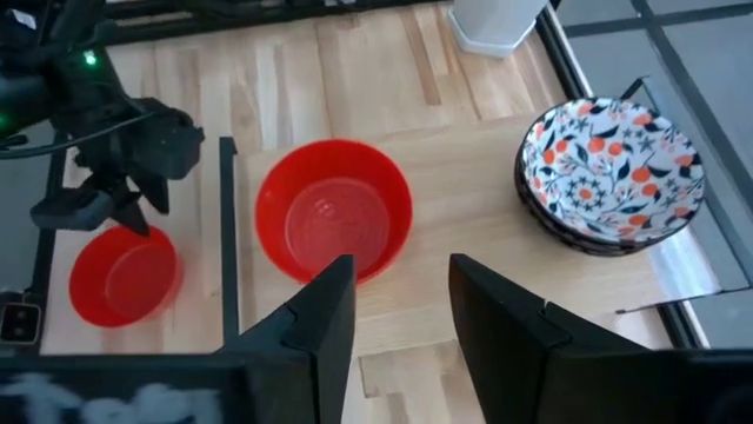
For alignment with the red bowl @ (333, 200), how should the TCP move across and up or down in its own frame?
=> 4.6 centimetres left, 4.9 centimetres down
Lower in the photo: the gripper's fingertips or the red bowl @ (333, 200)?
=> the gripper's fingertips
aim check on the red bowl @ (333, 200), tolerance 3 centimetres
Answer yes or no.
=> no
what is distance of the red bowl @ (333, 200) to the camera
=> 32.4 centimetres
